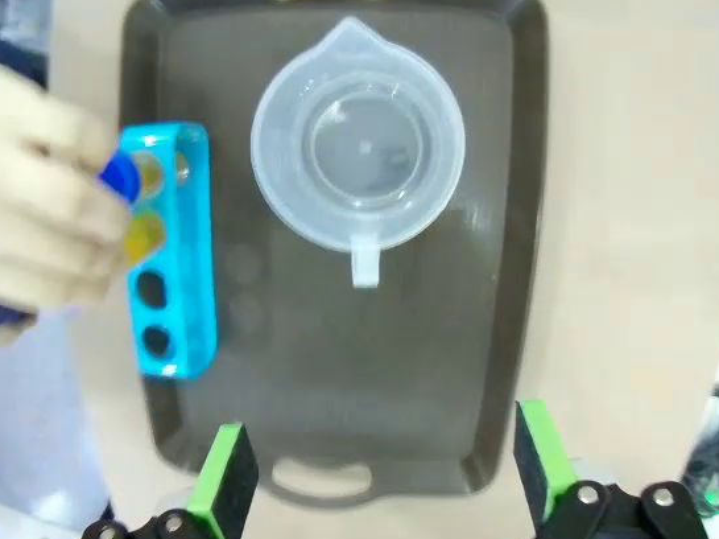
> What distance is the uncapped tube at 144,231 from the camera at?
It's 0.261 m away.
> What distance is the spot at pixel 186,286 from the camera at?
It's 0.300 m away.
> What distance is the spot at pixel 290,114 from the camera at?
It's 0.232 m away.
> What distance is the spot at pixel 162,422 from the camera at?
It's 0.363 m away.
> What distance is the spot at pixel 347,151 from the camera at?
It's 0.317 m away.
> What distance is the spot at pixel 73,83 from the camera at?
It's 0.314 m away.
